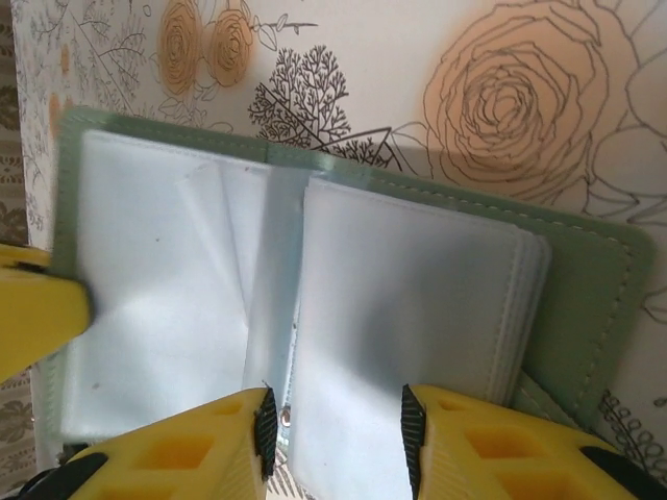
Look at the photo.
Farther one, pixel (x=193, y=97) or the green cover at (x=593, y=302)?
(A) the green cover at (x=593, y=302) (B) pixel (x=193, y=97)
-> B
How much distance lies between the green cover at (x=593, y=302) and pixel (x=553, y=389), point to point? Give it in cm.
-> 1.9 centimeters
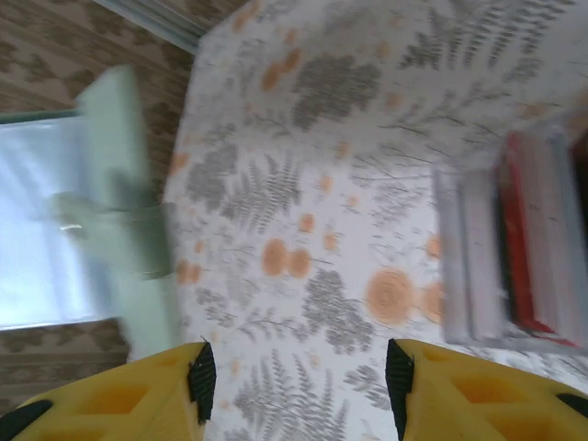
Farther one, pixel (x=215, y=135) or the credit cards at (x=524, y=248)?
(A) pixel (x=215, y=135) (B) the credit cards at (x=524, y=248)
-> A
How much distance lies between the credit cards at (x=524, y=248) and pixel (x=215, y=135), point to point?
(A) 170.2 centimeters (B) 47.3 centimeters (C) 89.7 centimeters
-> B
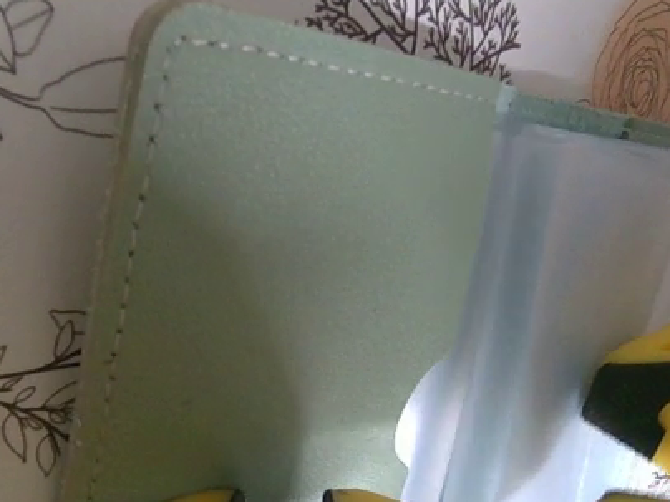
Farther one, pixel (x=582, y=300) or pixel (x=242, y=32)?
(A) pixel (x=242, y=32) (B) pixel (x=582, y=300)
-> B
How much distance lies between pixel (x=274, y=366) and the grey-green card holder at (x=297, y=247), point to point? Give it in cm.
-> 1.7 centimeters
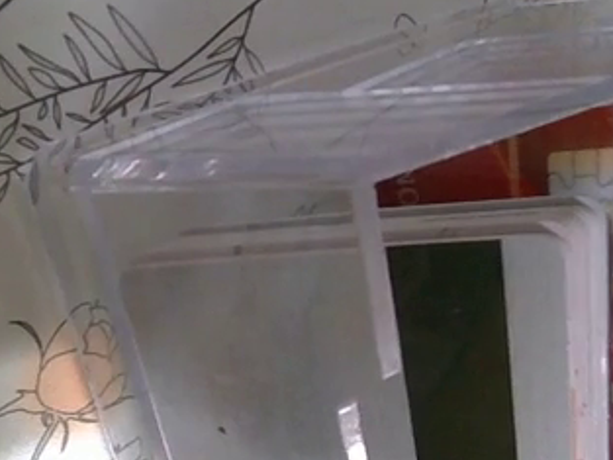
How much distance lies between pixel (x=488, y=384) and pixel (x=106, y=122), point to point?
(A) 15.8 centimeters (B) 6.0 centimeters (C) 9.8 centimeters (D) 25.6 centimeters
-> B
